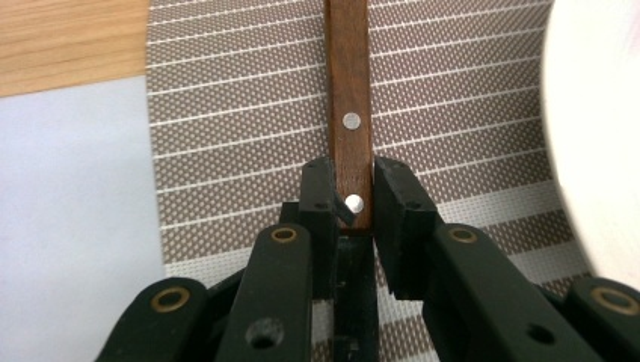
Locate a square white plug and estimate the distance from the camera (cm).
Not in this picture.

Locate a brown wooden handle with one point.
(350, 91)

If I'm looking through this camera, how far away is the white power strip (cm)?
Not in frame.

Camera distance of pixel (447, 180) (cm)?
12.0

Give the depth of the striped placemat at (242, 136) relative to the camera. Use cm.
12.4

